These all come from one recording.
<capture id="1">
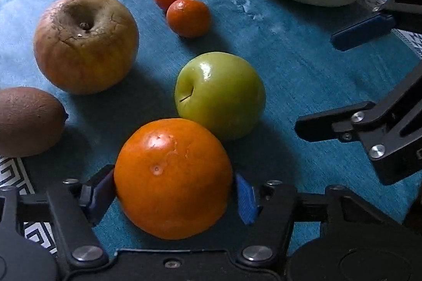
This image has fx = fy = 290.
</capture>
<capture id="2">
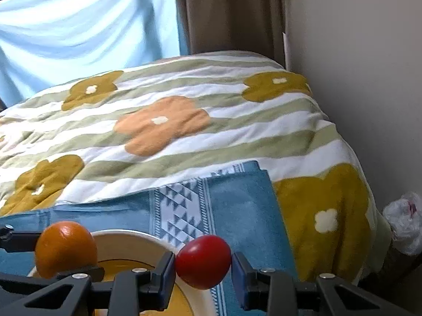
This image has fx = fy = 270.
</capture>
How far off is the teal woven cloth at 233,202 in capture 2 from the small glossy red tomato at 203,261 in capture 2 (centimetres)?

17.2 cm or so.

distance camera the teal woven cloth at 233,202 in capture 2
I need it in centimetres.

Close to 30.2 cm.

